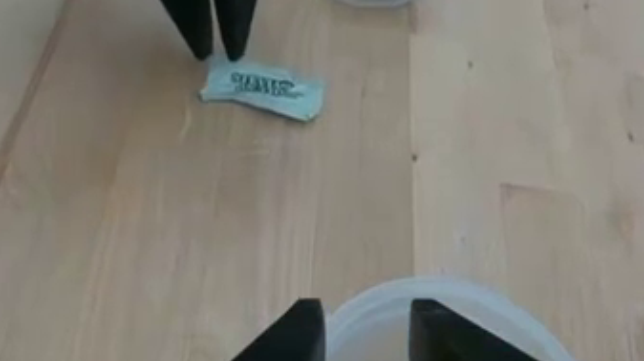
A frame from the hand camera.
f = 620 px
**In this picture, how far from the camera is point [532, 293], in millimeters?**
289 millimeters

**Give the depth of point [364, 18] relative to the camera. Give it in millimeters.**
375 millimeters

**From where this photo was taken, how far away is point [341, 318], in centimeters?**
20.8 centimeters

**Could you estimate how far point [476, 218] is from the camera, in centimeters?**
30.7 centimeters

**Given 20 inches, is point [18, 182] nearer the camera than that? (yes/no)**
yes

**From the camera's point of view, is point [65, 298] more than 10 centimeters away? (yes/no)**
yes

